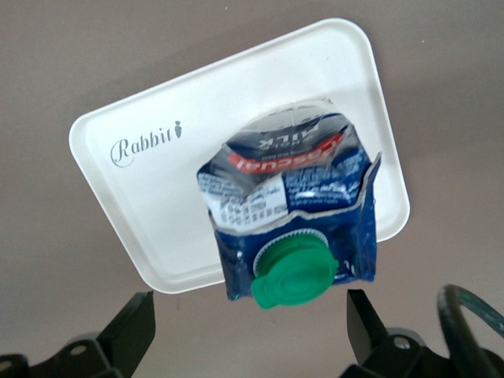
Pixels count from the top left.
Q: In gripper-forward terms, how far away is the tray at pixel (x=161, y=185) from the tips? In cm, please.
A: 17.8 centimeters.
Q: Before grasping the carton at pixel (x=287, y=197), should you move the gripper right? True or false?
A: True.
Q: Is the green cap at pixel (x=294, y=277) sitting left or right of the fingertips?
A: Right.
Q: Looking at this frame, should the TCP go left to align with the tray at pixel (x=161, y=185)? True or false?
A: True.
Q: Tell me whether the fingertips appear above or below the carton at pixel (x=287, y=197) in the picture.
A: Below.
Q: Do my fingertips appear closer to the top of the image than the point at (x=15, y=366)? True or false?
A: True.
